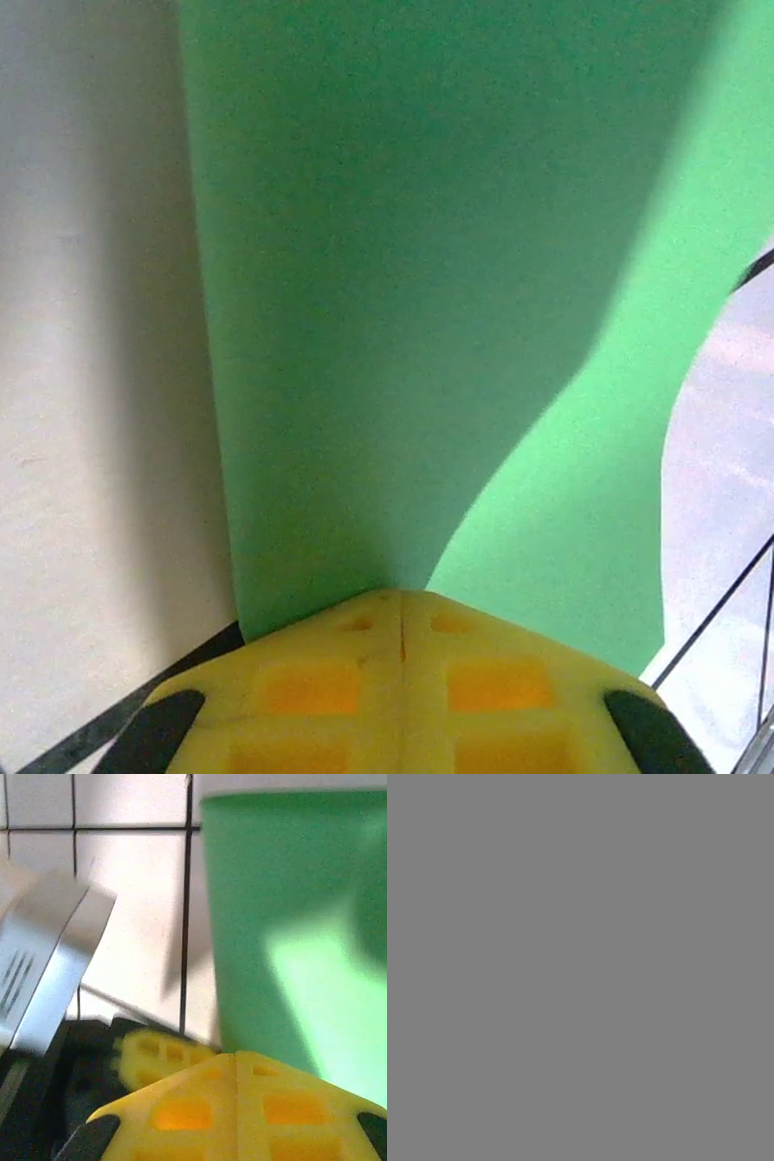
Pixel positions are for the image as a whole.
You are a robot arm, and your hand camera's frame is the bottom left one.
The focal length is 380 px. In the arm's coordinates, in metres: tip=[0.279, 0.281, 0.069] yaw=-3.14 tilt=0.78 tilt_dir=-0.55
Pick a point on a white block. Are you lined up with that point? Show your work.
White block: at (15, 978)
Where the gripper would land if it went straight down: (337, 1017)
Offset right in the image ≈ -0.047 m
Offset up in the image ≈ 0.023 m
Image right, in the arm's axes = (cos(yaw), sin(yaw)) = (cos(-3.14), sin(-3.14)) = (-1.000, -0.002)
Image up, in the arm's axes = (-sin(yaw), cos(yaw)) = (0.002, -1.000)
Move = offset right · image right + offset up · image up = -0.047 · (-1.000, -0.002) + 0.023 · (0.002, -1.000) = (0.047, -0.023) m
Goal = tip + move = (0.279, 0.281) + (0.047, -0.023) = (0.326, 0.258) m
Length of the move = √(0.047² + (-0.023)²) = 0.052 m
Lined up (within 0.02 m)? 0.052 ≥ 0.02, so no
